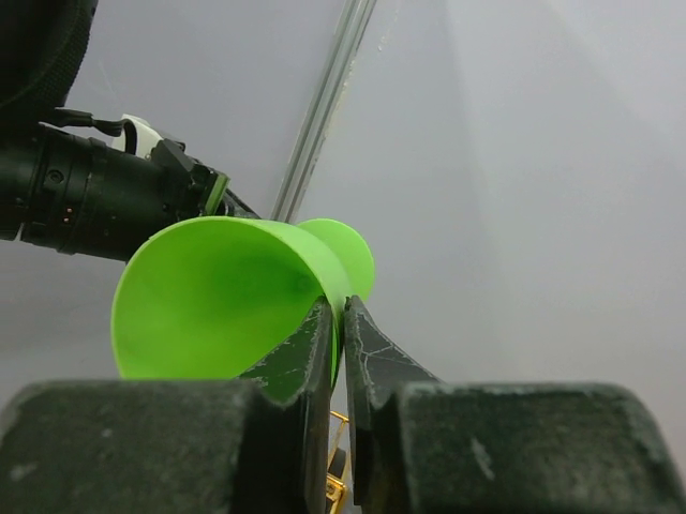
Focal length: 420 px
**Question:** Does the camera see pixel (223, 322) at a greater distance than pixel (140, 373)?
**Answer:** Yep.

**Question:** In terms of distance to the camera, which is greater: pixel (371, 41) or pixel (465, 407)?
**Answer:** Pixel (371, 41).

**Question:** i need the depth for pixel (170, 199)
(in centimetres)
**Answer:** Roughly 21.0 centimetres.

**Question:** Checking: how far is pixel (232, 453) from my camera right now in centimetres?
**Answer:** Roughly 3.1 centimetres.

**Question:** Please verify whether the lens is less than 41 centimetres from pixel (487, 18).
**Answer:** Nope.

